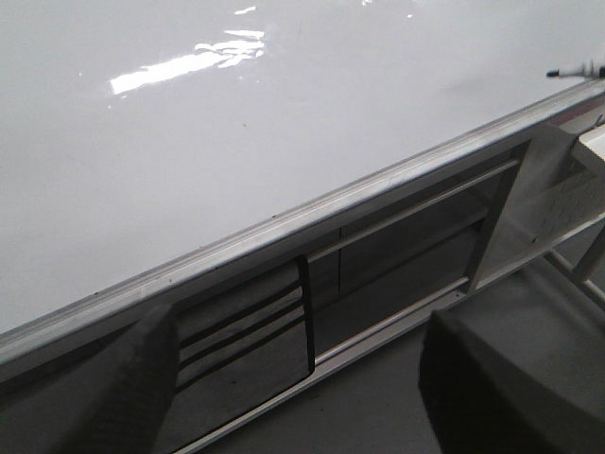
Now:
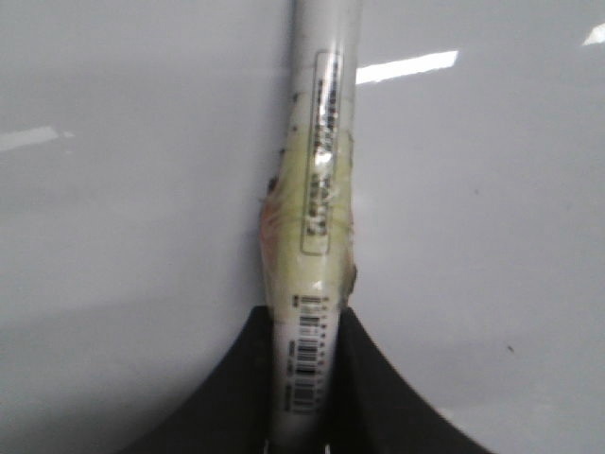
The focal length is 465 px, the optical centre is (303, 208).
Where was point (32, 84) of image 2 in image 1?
[8, 22]
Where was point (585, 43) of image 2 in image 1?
out of view
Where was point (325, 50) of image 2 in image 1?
out of view
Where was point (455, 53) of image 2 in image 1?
out of view
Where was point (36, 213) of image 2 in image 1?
[20, 80]
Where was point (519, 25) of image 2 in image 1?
out of view
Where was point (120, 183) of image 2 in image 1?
[56, 62]
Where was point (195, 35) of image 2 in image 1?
out of view
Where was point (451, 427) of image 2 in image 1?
on the gripper
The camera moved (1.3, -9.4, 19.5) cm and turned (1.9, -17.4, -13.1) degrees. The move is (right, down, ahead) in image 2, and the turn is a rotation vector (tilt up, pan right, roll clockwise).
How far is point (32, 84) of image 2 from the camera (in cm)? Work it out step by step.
In image 1: (8, 22)
Lens distortion: small
With the camera's turn undone = (8, 22) rotated by (-1.9, 17.4, 13.1) degrees = (220, 20)
Disparity in x = 220 - 32 = 188 px
Pixels from centre = 220 - 303 = -83 px
Depth = (focal length · move right - pixels from centre · move ahead) / disparity = (465 · 1.3 - (-83) · 19.5) / 188 = (604.5 - (-1618.5)) / 188 = 2223 / 188 = 11.8 cm
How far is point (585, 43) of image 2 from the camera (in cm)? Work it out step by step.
In image 1: out of view, so can't triangulate
Estimated depth ≈ 12.4 cm
